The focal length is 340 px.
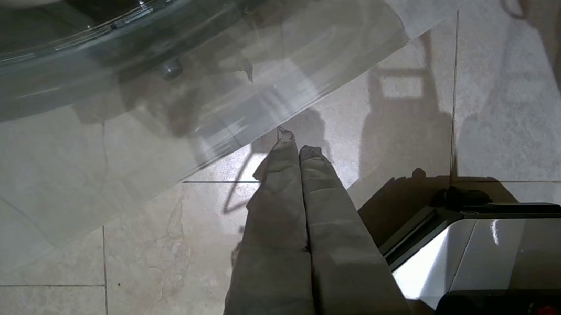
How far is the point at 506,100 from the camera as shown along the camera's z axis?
2.196 feet

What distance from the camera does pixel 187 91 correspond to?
637mm

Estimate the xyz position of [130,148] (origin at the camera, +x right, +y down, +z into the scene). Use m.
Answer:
(-0.285, -0.018, 0.636)

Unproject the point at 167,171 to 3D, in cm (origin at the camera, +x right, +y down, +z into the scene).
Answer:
(-21.7, 2.7, 64.1)

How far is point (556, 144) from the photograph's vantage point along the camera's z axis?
0.677m

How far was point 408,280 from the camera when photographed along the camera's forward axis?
16.38 inches

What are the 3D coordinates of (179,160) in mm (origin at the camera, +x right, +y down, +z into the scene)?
(-193, 6, 641)

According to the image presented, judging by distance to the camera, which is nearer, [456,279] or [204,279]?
[456,279]

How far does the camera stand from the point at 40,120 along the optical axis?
627 mm

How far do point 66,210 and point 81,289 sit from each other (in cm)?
15.9

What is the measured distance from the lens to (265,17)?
2.097 feet

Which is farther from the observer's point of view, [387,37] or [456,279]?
[387,37]

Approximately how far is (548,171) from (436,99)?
0.265 metres

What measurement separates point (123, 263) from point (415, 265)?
1.737 ft

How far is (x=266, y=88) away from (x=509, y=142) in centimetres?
48.1

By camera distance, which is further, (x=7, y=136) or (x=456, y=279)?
(x=7, y=136)

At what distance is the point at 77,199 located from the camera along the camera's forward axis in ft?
2.082

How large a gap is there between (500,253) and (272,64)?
0.465 meters

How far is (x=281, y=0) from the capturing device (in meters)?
0.640

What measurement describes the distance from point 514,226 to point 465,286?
9.4 centimetres

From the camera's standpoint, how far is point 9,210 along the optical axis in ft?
2.062
